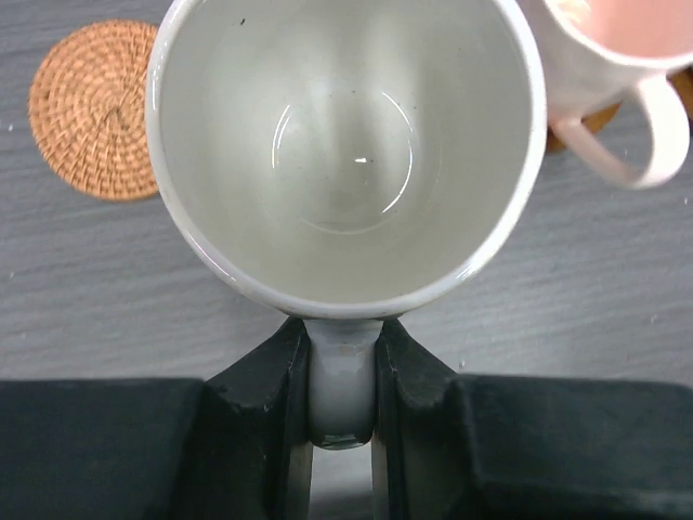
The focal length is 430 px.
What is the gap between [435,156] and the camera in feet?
0.43

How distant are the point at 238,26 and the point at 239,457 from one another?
0.10 metres

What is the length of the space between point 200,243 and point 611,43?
0.797 feet

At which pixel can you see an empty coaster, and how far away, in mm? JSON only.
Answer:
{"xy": [95, 107], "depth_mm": 231}

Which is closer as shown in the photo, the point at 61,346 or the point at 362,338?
the point at 362,338

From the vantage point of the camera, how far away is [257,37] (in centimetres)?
10.9

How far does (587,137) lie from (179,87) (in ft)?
0.62

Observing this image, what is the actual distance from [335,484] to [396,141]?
0.655 ft

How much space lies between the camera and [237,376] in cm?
8.1

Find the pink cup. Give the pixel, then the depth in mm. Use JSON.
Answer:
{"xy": [617, 64], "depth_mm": 149}

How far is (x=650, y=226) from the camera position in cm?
24.6

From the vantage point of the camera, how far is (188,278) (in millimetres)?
240

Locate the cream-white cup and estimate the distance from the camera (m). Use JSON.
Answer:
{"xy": [347, 153], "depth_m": 0.136}

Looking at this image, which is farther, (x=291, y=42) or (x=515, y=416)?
(x=291, y=42)

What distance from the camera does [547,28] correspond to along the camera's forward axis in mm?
154

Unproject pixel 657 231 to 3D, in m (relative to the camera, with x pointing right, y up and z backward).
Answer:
(0.183, 0.018, -0.246)

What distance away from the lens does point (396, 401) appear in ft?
0.25

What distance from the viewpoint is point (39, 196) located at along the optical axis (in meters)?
0.24

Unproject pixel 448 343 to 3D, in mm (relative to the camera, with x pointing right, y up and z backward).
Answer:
(59, -47, -244)

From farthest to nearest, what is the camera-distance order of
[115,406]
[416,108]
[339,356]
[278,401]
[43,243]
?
[43,243] → [416,108] → [339,356] → [278,401] → [115,406]
